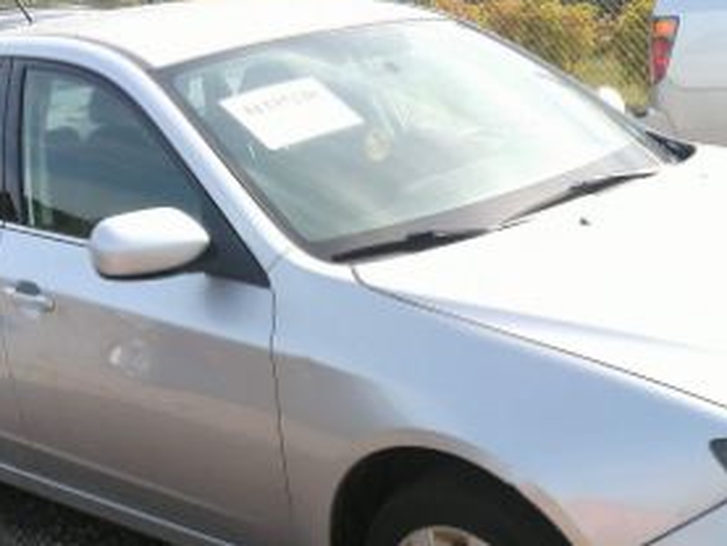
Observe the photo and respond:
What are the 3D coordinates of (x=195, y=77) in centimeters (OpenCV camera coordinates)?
(-45, -52, 379)

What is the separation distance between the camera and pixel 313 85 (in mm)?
3817

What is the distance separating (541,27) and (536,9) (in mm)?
210

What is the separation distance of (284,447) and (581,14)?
862 cm

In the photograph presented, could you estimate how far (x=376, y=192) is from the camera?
351 centimetres

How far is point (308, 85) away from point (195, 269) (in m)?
0.70

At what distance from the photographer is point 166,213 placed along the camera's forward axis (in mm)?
3375

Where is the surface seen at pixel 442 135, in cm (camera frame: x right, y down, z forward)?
(22, -37, 378)

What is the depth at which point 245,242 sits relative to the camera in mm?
3365

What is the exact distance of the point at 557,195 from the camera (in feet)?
11.9

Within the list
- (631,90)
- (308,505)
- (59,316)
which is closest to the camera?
(308,505)

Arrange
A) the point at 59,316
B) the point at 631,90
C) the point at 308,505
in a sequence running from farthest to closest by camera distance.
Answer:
the point at 631,90 → the point at 59,316 → the point at 308,505

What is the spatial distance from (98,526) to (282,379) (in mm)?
1705

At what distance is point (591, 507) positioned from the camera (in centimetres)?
262

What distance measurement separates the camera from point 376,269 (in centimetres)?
321

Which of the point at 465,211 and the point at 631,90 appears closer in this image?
the point at 465,211

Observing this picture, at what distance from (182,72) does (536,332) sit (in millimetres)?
1442

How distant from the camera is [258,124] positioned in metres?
3.65

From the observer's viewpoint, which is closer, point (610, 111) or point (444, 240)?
point (444, 240)

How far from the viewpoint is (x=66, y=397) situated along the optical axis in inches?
153

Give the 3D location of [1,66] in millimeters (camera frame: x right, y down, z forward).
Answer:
(-1105, -624, 4335)

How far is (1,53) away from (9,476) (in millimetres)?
1317

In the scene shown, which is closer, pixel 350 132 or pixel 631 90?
pixel 350 132
